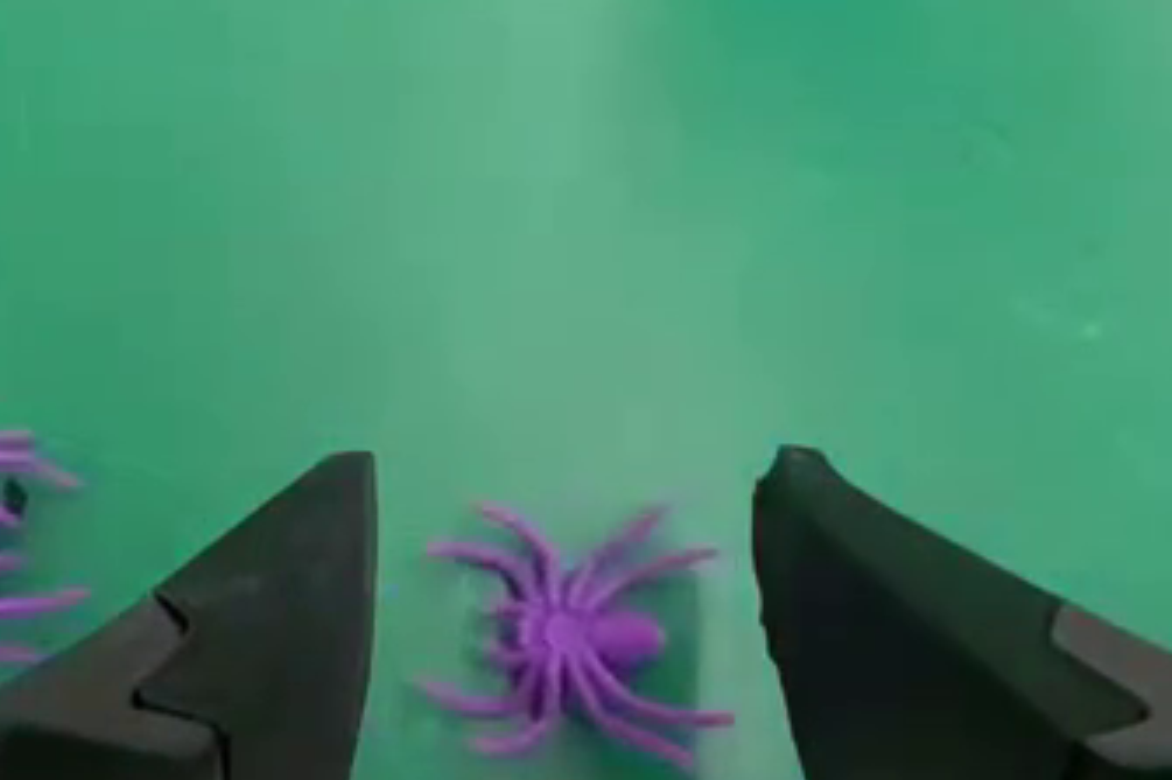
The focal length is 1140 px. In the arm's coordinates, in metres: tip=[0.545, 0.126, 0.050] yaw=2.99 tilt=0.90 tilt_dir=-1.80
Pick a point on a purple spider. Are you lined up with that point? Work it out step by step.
Purple spider: pixel (565, 634)
Spot straight below the gripper: (543, 568)
Offset right in the picture ≈ 0.002 m
Offset up in the picture ≈ -0.008 m
Picture right, in the arm's axes = (cos(yaw), sin(yaw)) = (cos(2.99), sin(2.99)) = (-0.989, 0.151)
Picture up, in the arm's axes = (-sin(yaw), cos(yaw)) = (-0.151, -0.989)
Move = offset right * picture right + offset up * picture up = 0.002 * (-0.989, 0.151) + (-0.008) * (-0.151, -0.989) = (-0.001, 0.008) m
Goal = tip + move = (0.545, 0.126) + (-0.001, 0.008) = (0.544, 0.134) m
Length of the move = sqrt((-0.001)^2 + 0.008^2) = 0.008 m
Lined up (within 0.02 m)? 0.008 < 0.02, so yes
